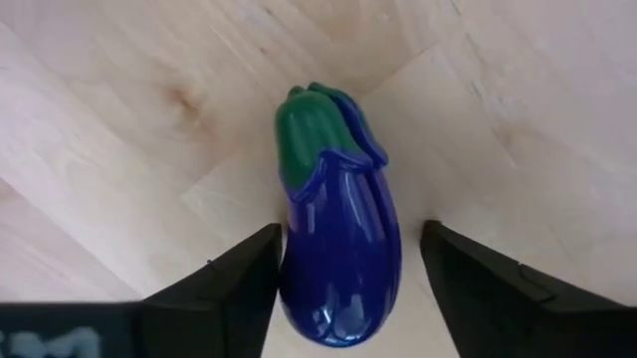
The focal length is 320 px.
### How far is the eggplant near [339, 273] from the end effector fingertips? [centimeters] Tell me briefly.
The distance from the fingertips to the eggplant near [339, 273] is 2.8 cm.

